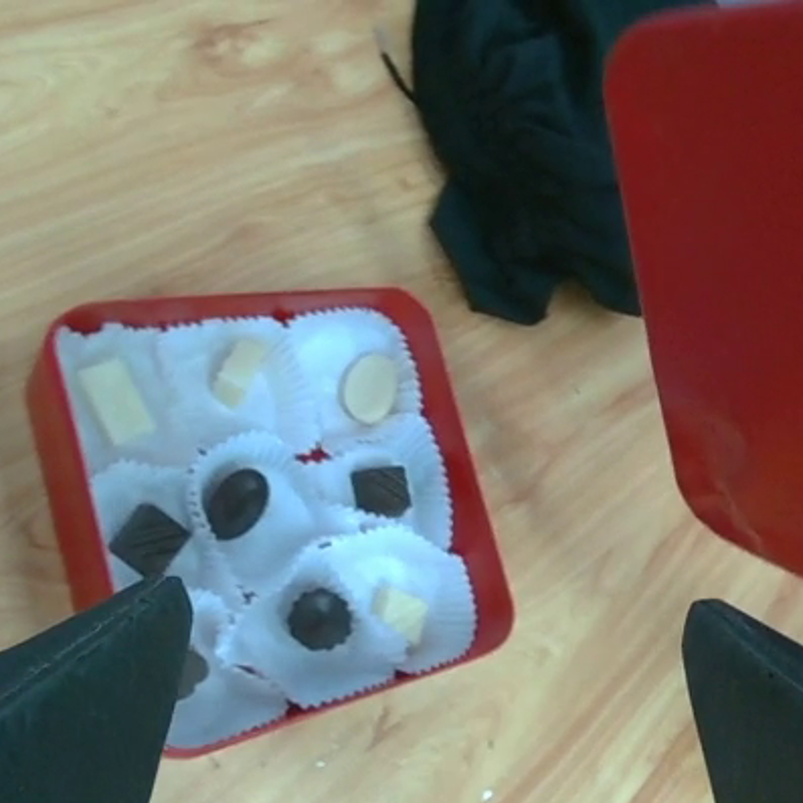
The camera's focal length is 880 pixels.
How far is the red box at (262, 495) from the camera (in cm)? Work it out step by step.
Physical span ~ 18.8 cm
Opposite edges: (205, 296), (323, 706)
Span in the image = sqrt((323 - 205)**2 + (706 - 296)**2) = 427 px
Depth = focal length * physical span / span in the image = 880 * 18.8 / 427 = 38.7 cm
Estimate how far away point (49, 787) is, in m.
0.10
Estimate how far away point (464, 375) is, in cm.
51.3
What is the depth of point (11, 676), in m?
0.10
